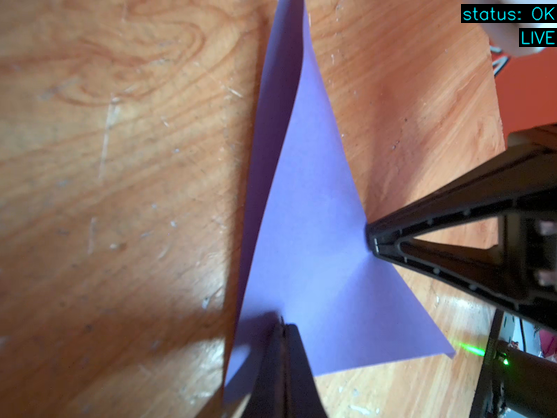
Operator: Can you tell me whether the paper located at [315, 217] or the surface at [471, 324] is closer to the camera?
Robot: paper located at [315, 217]
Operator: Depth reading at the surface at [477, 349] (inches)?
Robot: 10
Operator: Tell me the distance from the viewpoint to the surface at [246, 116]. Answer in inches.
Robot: 3
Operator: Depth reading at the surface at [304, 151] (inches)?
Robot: 4
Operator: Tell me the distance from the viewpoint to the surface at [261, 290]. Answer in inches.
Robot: 4
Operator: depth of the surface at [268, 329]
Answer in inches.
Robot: 4
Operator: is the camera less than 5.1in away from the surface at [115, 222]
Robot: yes
